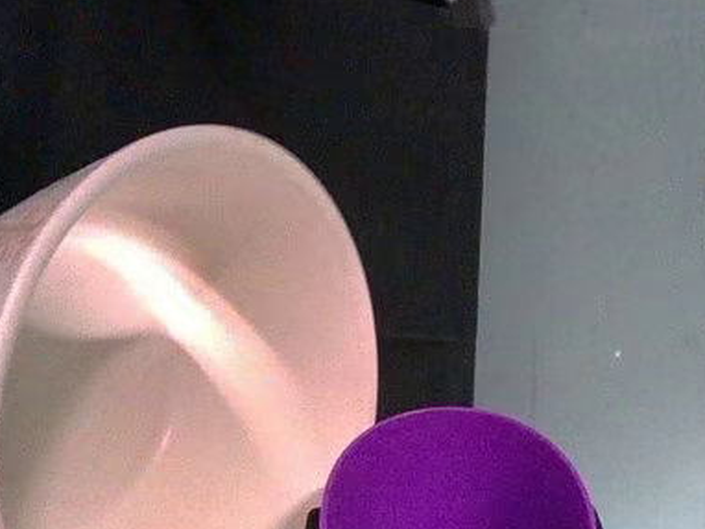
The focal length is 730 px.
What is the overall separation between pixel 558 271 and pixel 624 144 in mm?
154

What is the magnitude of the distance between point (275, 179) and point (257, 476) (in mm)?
97

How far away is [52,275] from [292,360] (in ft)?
0.254

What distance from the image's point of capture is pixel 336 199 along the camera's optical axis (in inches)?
14.32

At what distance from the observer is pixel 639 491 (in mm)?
708

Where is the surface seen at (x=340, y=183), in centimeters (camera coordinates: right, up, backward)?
(-0.6, 4.1, -36.6)

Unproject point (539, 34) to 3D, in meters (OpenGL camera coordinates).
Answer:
(0.217, 0.268, -0.829)

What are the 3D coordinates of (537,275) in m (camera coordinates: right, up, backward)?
(0.205, -0.012, -0.790)

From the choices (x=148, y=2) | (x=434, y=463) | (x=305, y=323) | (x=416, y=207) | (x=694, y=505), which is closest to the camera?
(x=434, y=463)

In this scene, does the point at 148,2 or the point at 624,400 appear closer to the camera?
the point at 148,2

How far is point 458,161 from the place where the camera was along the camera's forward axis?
0.487 metres

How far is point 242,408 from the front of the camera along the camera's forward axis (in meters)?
0.244

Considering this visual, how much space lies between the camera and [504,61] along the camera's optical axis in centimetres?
84.8

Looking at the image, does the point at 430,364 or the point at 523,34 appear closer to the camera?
the point at 430,364

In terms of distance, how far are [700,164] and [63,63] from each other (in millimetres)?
662

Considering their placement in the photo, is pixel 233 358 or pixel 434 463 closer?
pixel 434 463

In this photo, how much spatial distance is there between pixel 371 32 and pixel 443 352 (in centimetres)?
20.0

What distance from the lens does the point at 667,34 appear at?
75.4cm

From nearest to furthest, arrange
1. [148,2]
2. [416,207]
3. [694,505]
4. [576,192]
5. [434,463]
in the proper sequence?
[434,463]
[148,2]
[416,207]
[694,505]
[576,192]

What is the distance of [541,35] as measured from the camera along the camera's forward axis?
82.9 centimetres

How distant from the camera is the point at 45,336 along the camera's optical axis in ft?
0.679

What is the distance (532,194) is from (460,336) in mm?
374

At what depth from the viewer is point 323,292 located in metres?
0.232
